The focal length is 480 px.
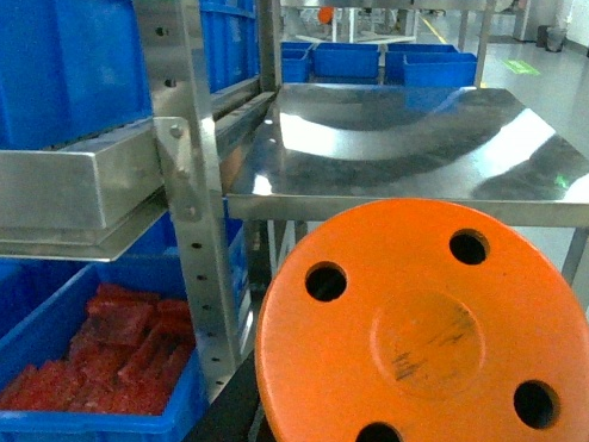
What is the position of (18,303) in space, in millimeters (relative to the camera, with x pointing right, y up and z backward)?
(-618, -186, -1120)

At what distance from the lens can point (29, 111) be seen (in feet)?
1.567

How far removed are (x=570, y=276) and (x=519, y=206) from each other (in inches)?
6.61

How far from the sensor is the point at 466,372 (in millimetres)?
63

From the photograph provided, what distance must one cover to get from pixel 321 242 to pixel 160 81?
0.486m

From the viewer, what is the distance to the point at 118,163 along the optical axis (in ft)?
1.506

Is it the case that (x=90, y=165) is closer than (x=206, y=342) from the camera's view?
Yes

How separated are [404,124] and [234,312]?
1.622 ft

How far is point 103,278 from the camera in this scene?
113.6 centimetres

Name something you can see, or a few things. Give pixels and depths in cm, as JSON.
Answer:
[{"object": "orange cap", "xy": [425, 352], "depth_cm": 6.3}]

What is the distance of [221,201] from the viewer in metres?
0.624

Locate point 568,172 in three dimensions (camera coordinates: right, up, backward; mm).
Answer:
(416, 75, -701)

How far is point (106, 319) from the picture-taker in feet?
3.400

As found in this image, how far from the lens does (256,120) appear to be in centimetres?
95.7

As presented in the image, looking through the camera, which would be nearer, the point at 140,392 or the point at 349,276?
the point at 349,276

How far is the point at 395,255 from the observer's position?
0.067 meters

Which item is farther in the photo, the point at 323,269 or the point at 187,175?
the point at 187,175
